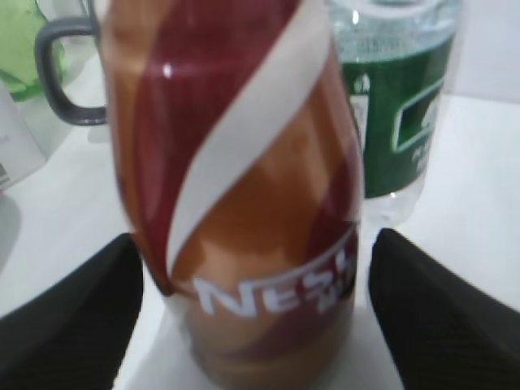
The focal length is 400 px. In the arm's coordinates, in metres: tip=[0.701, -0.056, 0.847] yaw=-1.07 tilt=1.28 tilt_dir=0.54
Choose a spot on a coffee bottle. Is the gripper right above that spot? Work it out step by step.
Coffee bottle: at (243, 187)
Going straight down, the gripper lands at: (269, 322)
Error right in the image ≈ 0.004 m
Error up in the image ≈ -0.020 m (measured parallel to the ground, though from here the point appears above the landing spot)
Image right, in the arm's axes = (cos(yaw), sin(yaw)) = (cos(-1.07), sin(-1.07)) = (0.480, -0.877)
Image up, in the arm's axes = (-sin(yaw), cos(yaw)) = (0.877, 0.480)
Move = error right * image right + error up * image up = 0.004 * (0.480, -0.877) + (-0.020) * (0.877, 0.480) = (-0.016, -0.013) m
Goal = tip + move = (0.701, -0.056) + (-0.016, -0.013) = (0.685, -0.069) m
Distance to move = sqrt((-0.016)^2 + (-0.013)^2) = 0.021 m
Lined up (within 0.02 m)? 0.021 >= 0.02, so no
